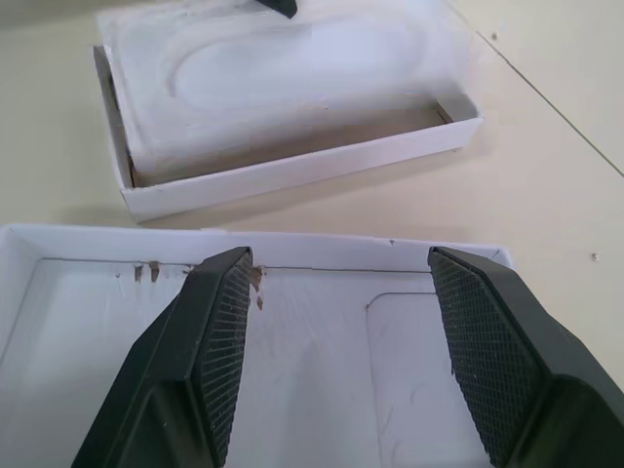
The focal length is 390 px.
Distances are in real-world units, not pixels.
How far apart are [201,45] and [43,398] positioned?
159mm

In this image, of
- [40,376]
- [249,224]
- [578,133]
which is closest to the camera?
[40,376]

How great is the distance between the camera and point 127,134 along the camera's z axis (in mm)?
160

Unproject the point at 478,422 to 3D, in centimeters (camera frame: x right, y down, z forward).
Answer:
(3.3, 3.7, 7.4)

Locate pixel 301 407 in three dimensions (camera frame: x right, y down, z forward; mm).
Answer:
(-2, 61, 134)

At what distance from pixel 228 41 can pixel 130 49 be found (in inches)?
1.79

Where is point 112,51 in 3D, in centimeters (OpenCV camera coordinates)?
(-9.0, -8.4, 17.5)

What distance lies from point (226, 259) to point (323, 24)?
6.25 inches

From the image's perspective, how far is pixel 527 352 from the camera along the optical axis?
5.9cm

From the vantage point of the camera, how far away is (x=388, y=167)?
20.2 centimetres

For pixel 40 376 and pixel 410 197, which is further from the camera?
pixel 410 197

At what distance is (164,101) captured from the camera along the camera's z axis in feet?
0.55

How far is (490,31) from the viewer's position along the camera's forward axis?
0.978 feet

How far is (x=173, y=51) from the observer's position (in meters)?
0.18

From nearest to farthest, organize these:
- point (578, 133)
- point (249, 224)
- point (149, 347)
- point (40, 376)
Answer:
point (149, 347), point (40, 376), point (249, 224), point (578, 133)

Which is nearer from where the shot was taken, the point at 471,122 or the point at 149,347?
the point at 149,347

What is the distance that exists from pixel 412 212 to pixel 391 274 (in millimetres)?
39

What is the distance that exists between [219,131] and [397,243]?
0.09 metres

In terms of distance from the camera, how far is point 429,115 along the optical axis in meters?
0.23

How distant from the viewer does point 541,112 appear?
250 mm

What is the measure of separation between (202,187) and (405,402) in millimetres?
115

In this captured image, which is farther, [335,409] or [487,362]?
[335,409]

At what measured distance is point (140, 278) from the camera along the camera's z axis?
0.490 ft
